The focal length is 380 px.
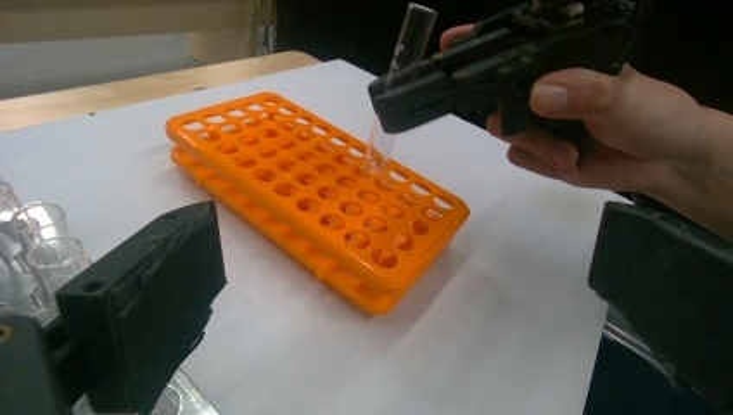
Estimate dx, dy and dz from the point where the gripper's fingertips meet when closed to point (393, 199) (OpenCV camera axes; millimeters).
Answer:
(11, -8, 184)

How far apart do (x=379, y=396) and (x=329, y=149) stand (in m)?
0.203

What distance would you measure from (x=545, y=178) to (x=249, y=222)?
36.5 cm

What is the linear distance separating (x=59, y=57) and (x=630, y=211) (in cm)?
238.9

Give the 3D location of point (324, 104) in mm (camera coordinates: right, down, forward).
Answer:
(-57, -139, 507)

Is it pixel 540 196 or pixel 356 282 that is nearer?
pixel 356 282

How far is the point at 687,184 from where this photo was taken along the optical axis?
23.8cm

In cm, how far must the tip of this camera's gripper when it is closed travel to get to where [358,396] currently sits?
15.6

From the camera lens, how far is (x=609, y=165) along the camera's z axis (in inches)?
9.58

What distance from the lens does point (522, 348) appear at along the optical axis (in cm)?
27.1

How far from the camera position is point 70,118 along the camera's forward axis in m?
0.367

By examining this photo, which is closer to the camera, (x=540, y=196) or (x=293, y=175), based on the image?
(x=293, y=175)

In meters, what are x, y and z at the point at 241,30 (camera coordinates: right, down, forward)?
(-0.581, -0.824, 1.734)

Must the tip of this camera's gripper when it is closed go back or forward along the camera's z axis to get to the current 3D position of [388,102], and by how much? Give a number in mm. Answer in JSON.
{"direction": "forward", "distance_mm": 87}

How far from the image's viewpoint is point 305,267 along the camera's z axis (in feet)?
0.944

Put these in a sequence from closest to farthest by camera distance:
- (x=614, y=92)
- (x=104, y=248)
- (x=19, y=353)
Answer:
(x=19, y=353) → (x=614, y=92) → (x=104, y=248)

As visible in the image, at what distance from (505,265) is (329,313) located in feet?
0.557

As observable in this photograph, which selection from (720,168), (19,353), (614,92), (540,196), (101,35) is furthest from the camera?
(101,35)

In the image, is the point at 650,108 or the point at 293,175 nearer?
the point at 650,108

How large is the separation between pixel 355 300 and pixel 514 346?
0.122 meters

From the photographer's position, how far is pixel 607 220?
0.086m

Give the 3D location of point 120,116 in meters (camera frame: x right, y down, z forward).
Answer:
(-0.256, -0.095, 0.387)

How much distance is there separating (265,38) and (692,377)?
1794mm

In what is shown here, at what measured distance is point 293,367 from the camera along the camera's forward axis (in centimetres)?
22.7

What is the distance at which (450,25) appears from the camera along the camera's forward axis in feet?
3.670

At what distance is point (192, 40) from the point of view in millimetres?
2028

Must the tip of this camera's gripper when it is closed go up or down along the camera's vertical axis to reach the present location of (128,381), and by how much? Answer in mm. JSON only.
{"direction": "down", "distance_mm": 26}
